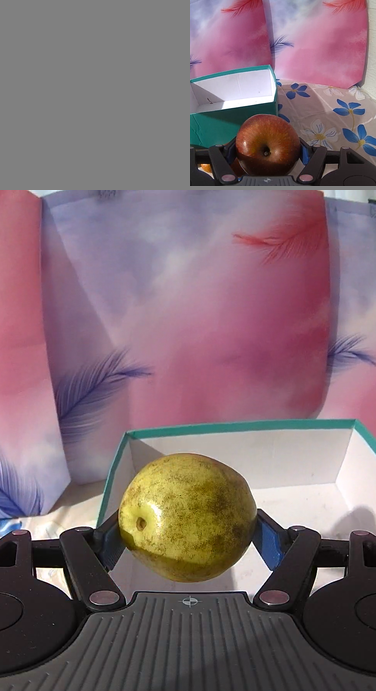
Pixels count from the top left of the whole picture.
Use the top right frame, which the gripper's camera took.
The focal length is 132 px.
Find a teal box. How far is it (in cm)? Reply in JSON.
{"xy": [216, 128], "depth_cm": 23.2}
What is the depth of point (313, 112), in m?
0.345
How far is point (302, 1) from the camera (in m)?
0.328
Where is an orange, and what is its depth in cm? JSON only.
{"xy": [206, 167], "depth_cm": 20.9}
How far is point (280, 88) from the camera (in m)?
0.473
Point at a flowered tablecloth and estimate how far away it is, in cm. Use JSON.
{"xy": [336, 119], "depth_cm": 30.9}
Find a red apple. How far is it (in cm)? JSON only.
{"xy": [267, 146], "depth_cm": 10.0}
